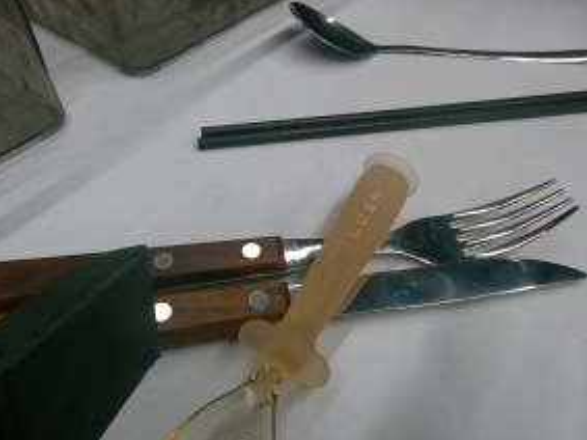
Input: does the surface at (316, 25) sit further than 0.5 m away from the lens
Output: No.
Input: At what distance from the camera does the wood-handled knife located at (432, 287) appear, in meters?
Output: Approximately 0.145 m.
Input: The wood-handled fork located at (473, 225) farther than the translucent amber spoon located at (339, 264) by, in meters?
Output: Approximately 0.033 m.
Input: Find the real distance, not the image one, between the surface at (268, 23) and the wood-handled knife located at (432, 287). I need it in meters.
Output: Approximately 0.182 m.
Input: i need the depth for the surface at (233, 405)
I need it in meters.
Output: Approximately 0.121 m.
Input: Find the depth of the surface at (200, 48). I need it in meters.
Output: Approximately 0.235 m.
